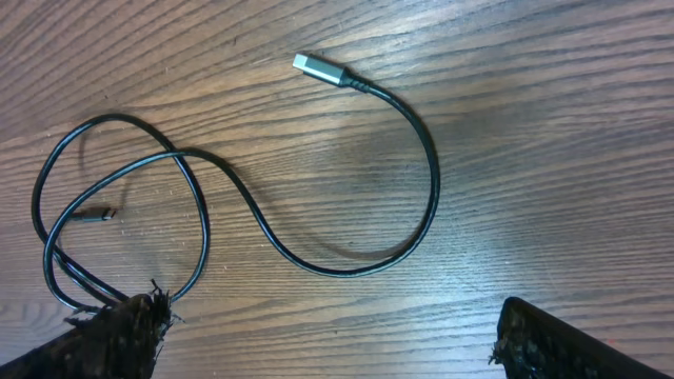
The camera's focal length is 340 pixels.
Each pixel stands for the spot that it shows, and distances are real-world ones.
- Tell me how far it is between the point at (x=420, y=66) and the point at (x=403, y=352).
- 7.5 in
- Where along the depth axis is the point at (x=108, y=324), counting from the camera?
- 2.8 in
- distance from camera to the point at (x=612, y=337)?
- 7.6 in
